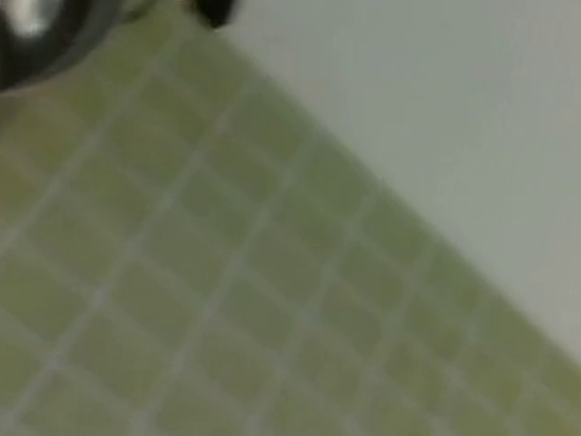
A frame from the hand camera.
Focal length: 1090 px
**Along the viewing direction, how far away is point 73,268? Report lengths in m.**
0.526

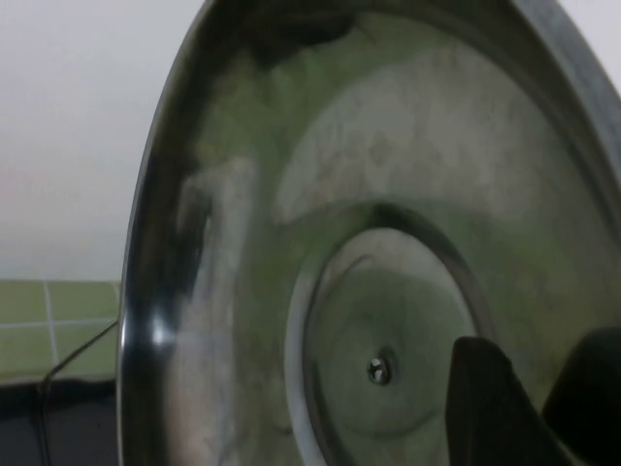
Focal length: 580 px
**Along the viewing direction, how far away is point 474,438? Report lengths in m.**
0.080

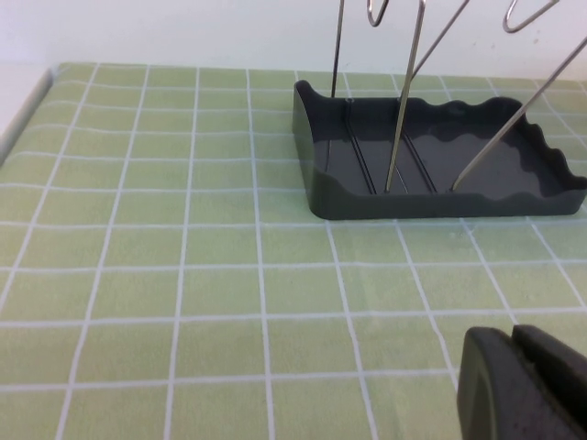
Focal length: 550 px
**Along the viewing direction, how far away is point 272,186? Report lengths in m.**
0.439

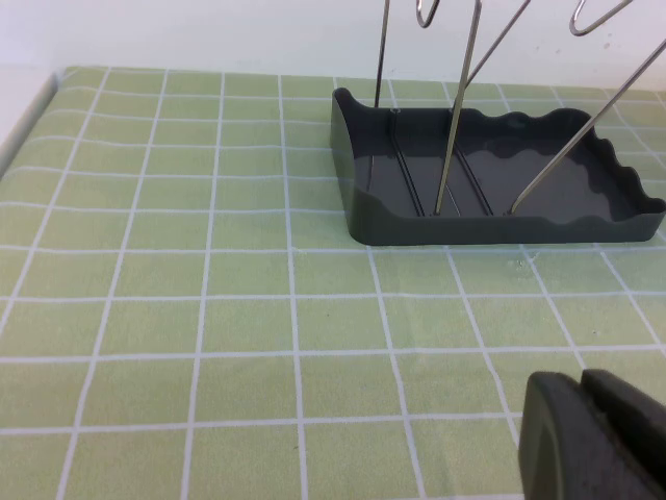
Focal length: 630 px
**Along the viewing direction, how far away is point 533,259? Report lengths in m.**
0.407

